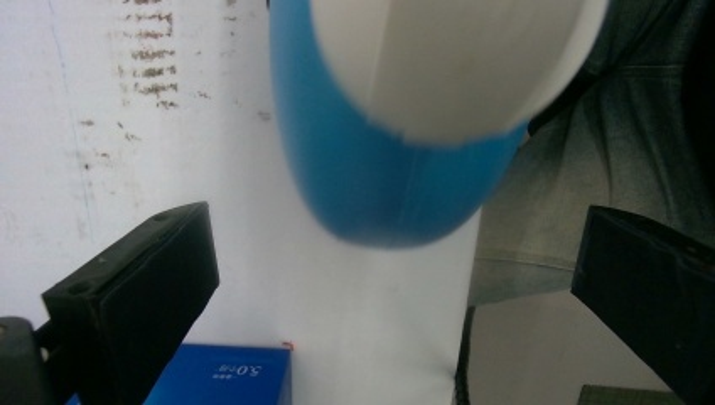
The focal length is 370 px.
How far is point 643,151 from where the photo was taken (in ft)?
1.213

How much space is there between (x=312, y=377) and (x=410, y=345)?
8.9 centimetres

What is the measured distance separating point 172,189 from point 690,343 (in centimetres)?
28.6

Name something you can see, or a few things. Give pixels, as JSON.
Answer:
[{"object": "white cap", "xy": [447, 58]}]

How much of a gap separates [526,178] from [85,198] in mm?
417

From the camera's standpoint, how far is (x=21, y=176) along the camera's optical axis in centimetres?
26.7

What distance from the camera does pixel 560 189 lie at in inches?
15.32

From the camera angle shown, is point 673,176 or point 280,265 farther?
point 673,176

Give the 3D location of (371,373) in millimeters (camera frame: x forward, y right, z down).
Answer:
(314, 12, 147)

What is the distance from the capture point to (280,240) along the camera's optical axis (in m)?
0.282

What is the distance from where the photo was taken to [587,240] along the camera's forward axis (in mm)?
87

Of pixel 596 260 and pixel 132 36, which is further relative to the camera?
pixel 132 36

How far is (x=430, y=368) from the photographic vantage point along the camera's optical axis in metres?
0.313

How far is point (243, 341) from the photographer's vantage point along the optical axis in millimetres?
305

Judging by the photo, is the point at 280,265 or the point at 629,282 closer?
the point at 629,282

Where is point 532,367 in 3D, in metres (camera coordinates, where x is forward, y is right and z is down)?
(1.083, 0.519, 0.488)

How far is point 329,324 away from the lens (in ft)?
0.987

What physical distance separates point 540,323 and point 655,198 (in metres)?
0.794
